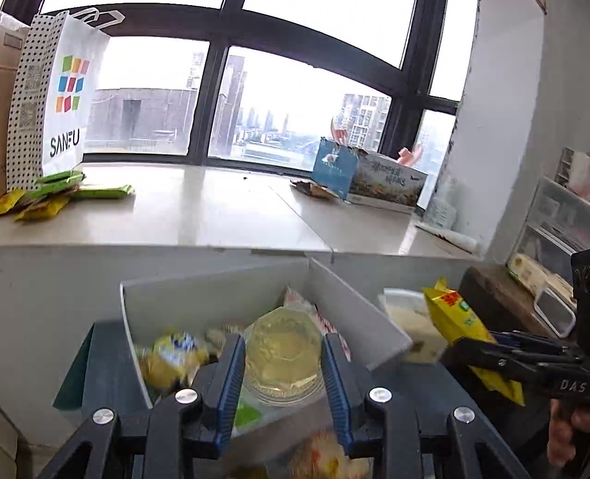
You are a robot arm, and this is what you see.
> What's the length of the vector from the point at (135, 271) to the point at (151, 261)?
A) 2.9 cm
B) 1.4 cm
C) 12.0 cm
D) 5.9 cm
A) 2.9 cm
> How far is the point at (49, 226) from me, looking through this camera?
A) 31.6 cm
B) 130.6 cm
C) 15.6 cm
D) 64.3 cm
A) 31.6 cm
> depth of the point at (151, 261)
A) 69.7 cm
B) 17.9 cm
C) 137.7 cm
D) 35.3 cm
D) 35.3 cm
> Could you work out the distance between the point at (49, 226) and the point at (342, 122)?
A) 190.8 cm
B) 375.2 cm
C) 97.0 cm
C) 97.0 cm
